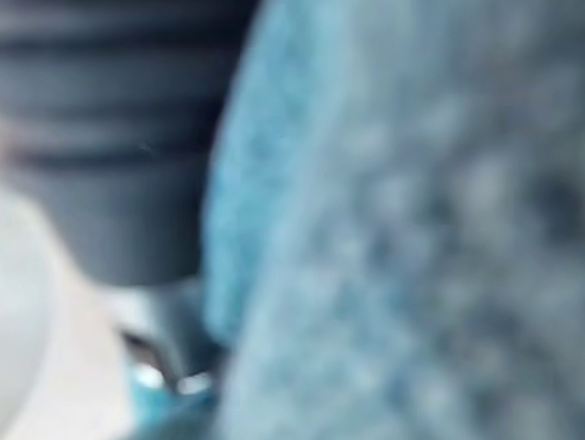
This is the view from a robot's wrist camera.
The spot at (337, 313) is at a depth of 67 millimeters.
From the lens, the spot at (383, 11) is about 88 millimeters away.
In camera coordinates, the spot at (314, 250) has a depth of 71 millimeters.
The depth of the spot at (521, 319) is 52 millimeters.
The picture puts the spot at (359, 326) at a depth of 64 millimeters.
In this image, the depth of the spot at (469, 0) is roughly 80 millimeters.
